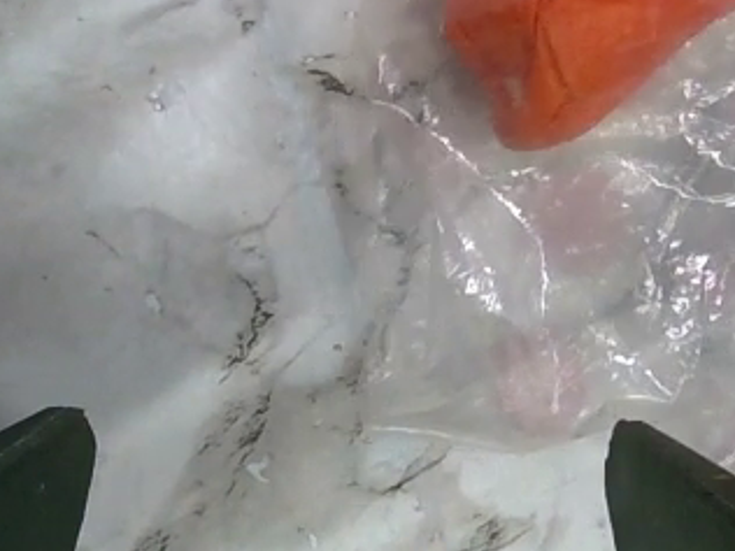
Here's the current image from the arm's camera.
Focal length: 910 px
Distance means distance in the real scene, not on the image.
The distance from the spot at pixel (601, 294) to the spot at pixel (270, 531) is 0.102 m.
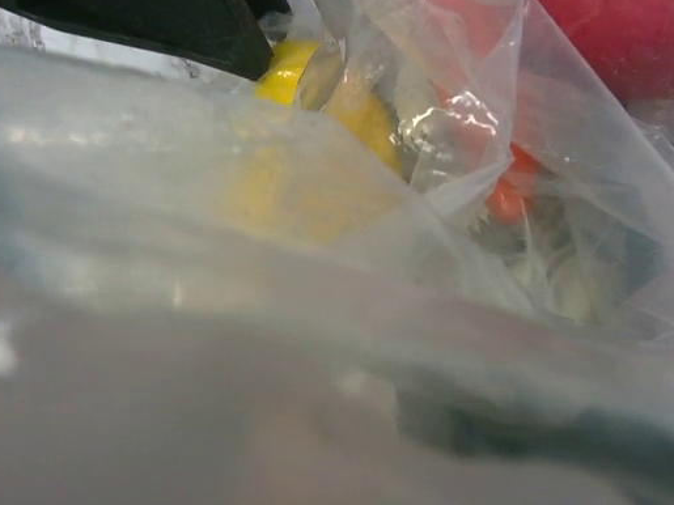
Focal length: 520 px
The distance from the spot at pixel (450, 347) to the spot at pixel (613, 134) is 0.084 m.
